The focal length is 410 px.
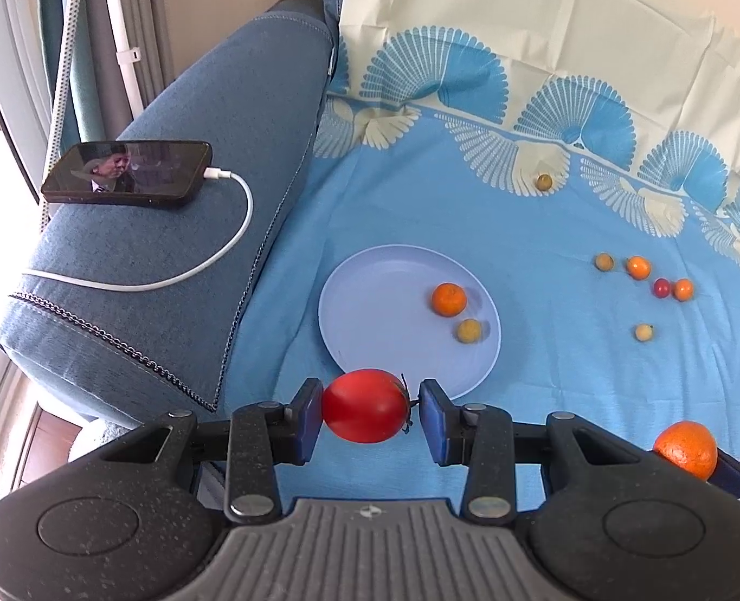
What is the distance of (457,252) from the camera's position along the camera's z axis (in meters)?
0.501

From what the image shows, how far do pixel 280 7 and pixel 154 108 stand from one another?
43.9 centimetres

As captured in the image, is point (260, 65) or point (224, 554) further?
point (260, 65)

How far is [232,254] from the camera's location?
0.338 metres

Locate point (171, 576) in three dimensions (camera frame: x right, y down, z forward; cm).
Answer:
(-2.8, 3.9, 4.2)

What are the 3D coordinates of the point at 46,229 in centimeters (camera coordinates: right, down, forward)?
(-26.5, -5.6, 24.8)

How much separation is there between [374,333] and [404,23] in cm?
49.8

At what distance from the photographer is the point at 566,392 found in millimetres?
405

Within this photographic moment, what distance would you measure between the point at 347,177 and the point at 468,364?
29.7 centimetres

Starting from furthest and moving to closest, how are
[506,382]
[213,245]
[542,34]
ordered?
[542,34] → [506,382] → [213,245]

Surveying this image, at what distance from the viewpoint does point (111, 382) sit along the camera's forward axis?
211 mm

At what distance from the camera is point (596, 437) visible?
8.0 cm

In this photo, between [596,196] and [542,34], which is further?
[596,196]

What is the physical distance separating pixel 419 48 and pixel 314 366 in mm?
521

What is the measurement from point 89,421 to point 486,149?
0.631 m

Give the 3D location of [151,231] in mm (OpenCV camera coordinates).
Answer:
(-165, -51, 269)

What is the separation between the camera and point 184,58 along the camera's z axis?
80.6 centimetres

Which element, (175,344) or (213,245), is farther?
(213,245)

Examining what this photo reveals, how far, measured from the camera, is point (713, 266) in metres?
0.557

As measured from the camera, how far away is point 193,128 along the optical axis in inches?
13.29

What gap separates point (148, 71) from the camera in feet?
2.382

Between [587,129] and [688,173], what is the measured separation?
0.275 meters

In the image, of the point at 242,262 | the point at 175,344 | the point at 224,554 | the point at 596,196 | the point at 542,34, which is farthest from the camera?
the point at 596,196
